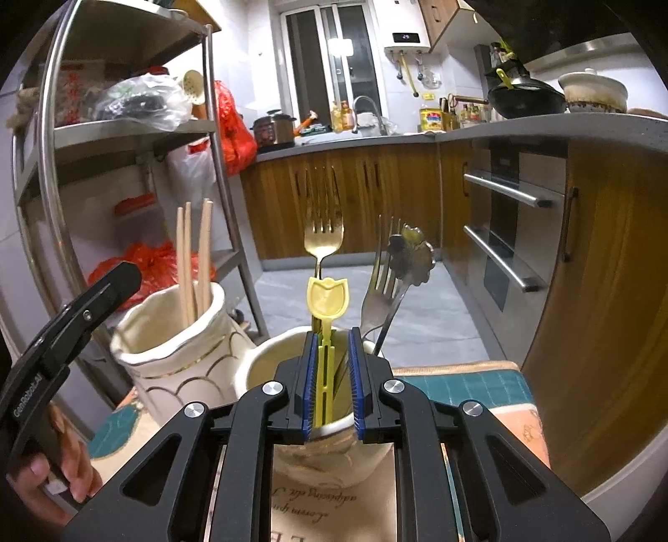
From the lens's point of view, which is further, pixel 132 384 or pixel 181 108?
pixel 181 108

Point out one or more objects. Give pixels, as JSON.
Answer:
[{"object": "cloth", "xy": [330, 521]}, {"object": "water heater", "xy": [407, 39]}]

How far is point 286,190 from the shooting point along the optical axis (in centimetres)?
146.3

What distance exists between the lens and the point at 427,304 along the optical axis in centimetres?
118.4

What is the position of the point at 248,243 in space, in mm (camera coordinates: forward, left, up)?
(1583, 553, 211)

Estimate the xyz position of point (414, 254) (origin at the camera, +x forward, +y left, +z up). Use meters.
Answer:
(0.111, -0.036, 0.010)

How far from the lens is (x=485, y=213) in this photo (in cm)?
77.5

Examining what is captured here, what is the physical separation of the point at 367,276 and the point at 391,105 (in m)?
1.32

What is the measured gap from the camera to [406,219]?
145.4 cm

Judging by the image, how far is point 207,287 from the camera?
0.15m

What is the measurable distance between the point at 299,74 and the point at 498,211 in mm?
1946

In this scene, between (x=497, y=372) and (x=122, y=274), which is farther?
(x=497, y=372)

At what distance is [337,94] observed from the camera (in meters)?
1.71

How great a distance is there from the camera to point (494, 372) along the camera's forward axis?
0.665ft

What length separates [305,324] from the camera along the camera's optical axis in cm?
117.4

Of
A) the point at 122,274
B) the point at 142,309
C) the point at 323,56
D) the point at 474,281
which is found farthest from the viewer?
the point at 323,56

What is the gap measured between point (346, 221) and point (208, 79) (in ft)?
3.63

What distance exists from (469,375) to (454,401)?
3.8 centimetres
